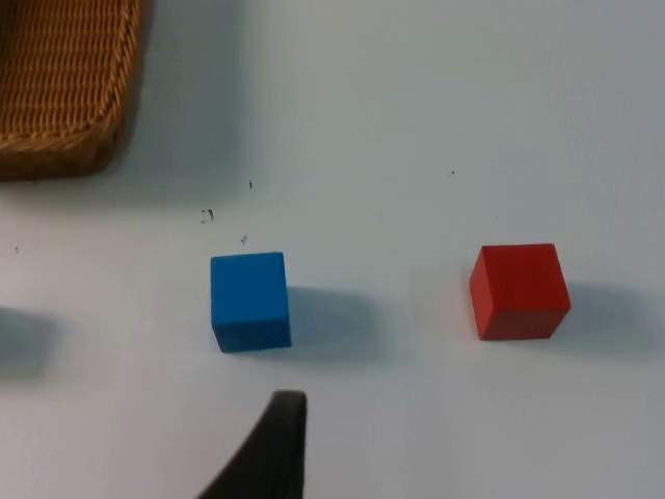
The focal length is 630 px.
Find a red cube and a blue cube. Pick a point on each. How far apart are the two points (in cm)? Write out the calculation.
Red cube: at (516, 291), depth ≈ 41.1 cm
Blue cube: at (249, 300), depth ≈ 41.0 cm
Difference in the image plane ≈ 17.3 cm
Depth difference = 41.1 - 41.0 = 0.1 cm
Total distance = sqrt(difference in the image plane^2 + depth difference^2) = sqrt(17.3^2 + 0.1^2) = 17.3 cm
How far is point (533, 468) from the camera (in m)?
0.404
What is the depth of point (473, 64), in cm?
59.8
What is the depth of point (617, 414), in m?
0.421
